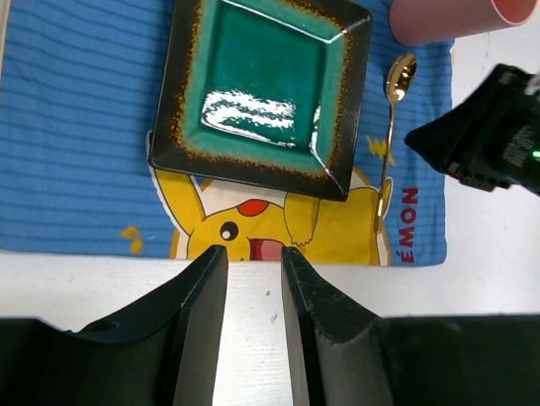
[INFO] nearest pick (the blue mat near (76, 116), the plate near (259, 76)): The blue mat
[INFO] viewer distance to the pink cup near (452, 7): 37.9 cm
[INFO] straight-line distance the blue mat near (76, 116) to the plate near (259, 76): 16.6 cm
